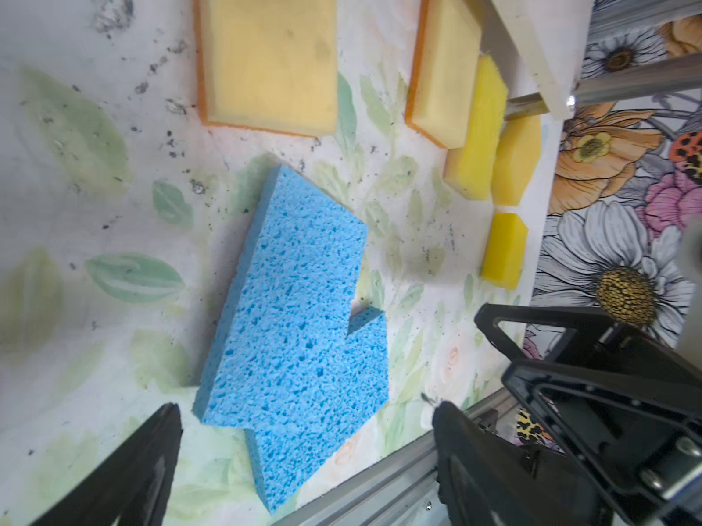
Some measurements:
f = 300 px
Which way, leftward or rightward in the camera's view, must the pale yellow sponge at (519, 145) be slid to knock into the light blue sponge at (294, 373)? leftward
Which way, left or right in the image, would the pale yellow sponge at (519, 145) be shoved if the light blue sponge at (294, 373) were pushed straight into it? right
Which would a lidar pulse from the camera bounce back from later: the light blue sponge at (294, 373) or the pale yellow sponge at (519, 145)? the pale yellow sponge
